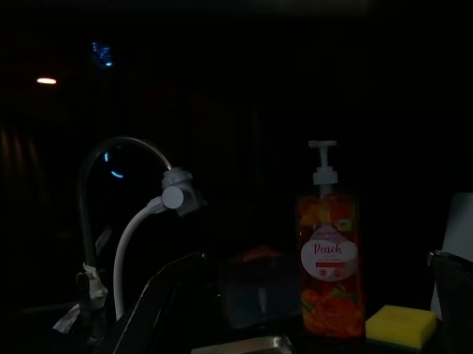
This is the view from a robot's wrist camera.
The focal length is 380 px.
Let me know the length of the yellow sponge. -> 8.5 cm
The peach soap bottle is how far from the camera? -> 48.7 cm
